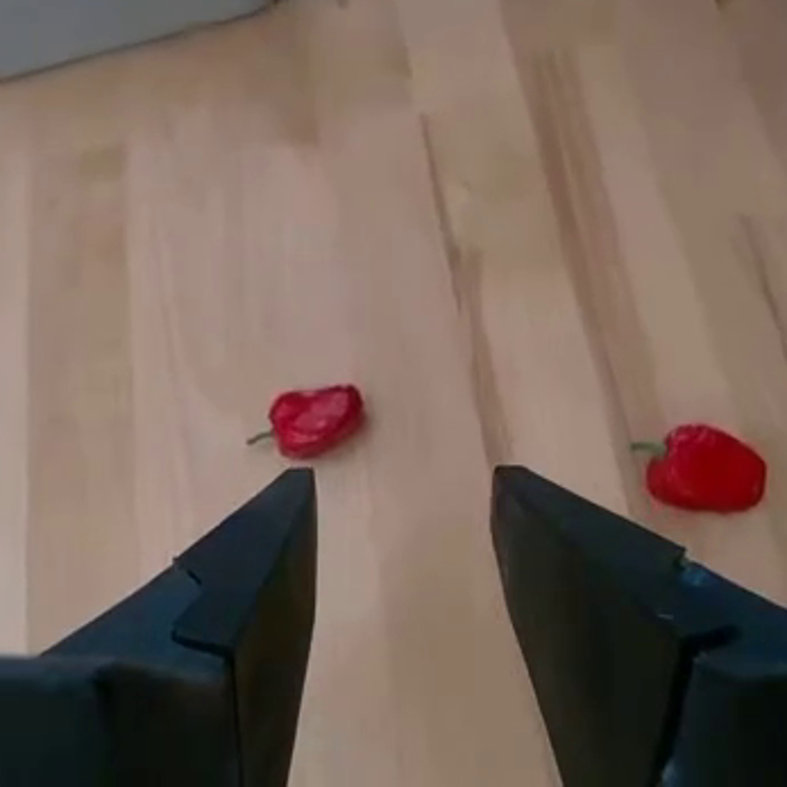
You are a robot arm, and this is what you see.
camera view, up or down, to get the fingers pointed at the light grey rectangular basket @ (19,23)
Up.

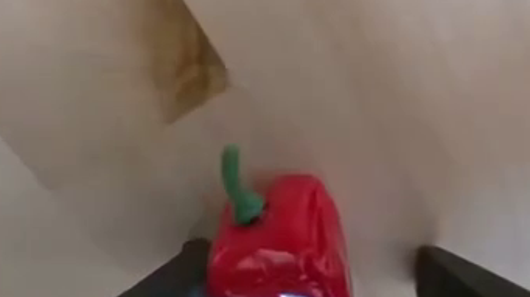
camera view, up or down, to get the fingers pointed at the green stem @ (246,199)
Up.

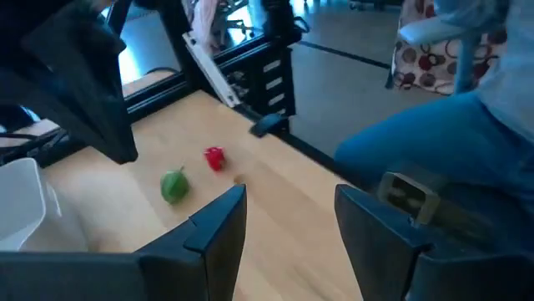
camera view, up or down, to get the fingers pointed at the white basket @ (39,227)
Down.

